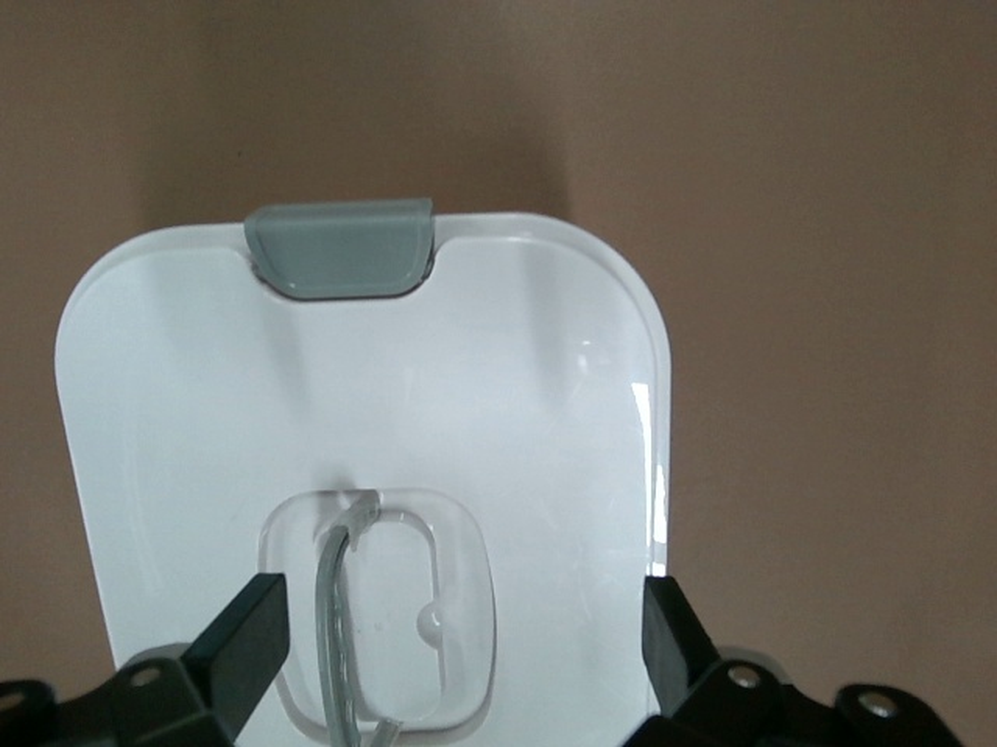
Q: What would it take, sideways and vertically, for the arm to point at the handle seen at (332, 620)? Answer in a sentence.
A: Before approaching the handle seen at (332, 620), the arm must first move 0.058 meters to the left and 0.040 meters down.
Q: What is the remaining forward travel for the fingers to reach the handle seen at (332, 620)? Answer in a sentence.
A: Counting only the direction the gripper points, the handle seen at (332, 620) is ahead of the jaw tips by 0.072 meters.
